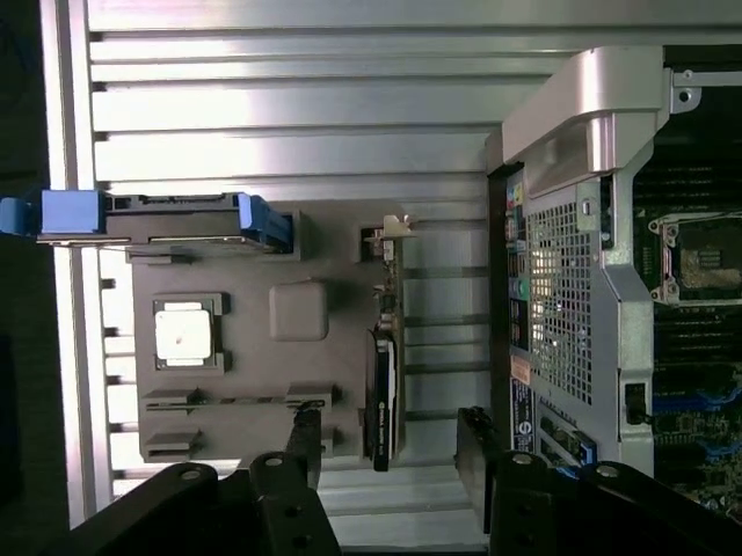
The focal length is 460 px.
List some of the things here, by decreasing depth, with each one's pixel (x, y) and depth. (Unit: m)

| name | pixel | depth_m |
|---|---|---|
| computer motherboard | [688, 199] | 0.361 |
| silver computer case | [580, 143] | 0.234 |

